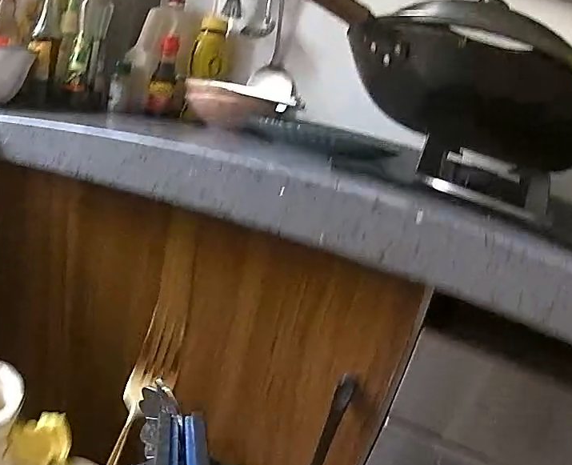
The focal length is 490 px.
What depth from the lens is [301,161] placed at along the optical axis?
42.6 cm

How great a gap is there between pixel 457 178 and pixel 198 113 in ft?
1.55

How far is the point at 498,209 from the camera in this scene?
43.9 cm

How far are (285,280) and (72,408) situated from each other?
0.31m

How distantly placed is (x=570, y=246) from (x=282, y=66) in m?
0.72

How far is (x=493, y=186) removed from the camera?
21.44 inches

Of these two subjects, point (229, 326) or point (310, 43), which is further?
point (310, 43)

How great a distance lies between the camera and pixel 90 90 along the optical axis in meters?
0.75

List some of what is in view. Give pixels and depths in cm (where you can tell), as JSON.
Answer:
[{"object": "grey countertop", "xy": [262, 170], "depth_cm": 34.2}, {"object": "slim silver utensil", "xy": [134, 398]}, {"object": "black wok", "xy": [486, 90], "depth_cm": 44.9}, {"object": "gold fork", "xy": [150, 362], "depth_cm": 43.7}]

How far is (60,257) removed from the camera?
0.47 meters

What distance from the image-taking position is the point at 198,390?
42.2 centimetres

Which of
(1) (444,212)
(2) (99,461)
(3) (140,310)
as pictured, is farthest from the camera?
(2) (99,461)

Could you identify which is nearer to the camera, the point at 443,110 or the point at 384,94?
the point at 443,110

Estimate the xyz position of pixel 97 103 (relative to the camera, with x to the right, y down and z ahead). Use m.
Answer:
(-0.309, -0.229, 0.779)

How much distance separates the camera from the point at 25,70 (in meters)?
0.64

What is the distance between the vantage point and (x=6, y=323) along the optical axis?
51.9 centimetres

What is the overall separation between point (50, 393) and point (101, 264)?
0.631 feet

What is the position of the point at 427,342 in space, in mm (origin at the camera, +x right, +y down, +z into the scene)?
(105, 76, 344)
